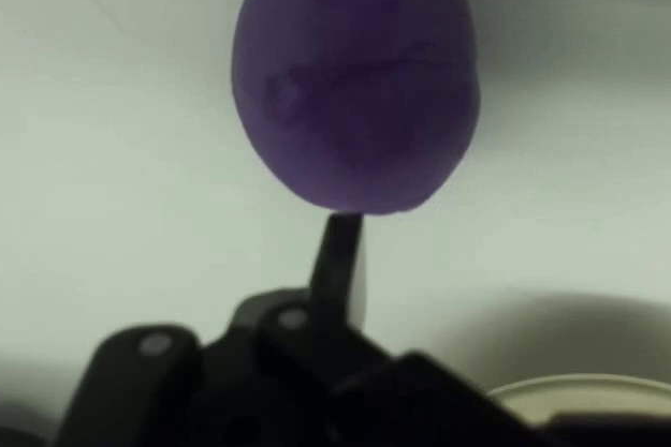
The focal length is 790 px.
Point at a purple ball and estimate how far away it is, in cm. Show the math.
Position in the image: (355, 51)
Edges: (232, 68), (475, 47)
Apparent size = √((475 − 232)² + (68 − 47)²) = 244 px
True size ≈ 6.3 cm
Distance from the camera = focal length × true size ÷ apparent size = 790 × 6.3 ÷ 244 = 20.4 cm
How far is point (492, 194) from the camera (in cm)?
25.5
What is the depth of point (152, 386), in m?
0.10
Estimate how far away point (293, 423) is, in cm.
11.6
